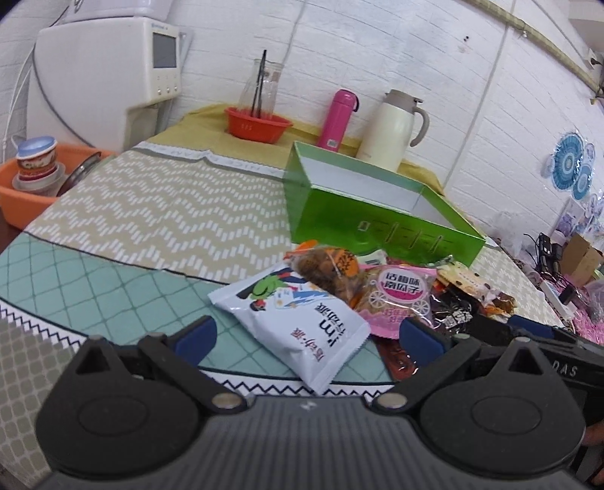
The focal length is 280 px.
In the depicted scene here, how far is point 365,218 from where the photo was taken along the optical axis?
308 millimetres

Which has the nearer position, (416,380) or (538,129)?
(416,380)

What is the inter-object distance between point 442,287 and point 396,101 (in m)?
0.60

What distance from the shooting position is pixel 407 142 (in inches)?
29.02

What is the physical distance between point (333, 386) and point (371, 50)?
864 millimetres

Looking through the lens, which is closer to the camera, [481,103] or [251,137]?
[251,137]

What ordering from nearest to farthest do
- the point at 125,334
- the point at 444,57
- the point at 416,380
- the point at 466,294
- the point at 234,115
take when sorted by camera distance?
the point at 416,380 → the point at 125,334 → the point at 466,294 → the point at 234,115 → the point at 444,57

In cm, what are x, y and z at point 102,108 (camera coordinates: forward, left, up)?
(46.9, 50.1, 34.1)

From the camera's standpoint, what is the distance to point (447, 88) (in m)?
0.74

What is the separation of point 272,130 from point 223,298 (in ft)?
1.78

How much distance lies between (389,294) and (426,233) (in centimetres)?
13.8

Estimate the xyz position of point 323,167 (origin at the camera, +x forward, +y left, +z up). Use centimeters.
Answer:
(48.0, -2.1, 14.6)

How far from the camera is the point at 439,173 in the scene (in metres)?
0.92

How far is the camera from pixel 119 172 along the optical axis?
32.2 cm

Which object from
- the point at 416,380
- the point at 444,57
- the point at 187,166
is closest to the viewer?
the point at 416,380

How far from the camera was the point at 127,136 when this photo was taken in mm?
541

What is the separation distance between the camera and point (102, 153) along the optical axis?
0.51m

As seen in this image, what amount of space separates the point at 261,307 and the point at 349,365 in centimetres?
8.0

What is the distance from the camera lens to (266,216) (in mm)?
346

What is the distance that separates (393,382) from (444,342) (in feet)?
0.39

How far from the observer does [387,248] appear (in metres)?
0.34

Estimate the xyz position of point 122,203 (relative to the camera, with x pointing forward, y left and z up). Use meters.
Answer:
(0.267, 0.218, 0.055)

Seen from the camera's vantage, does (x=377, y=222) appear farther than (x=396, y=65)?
No
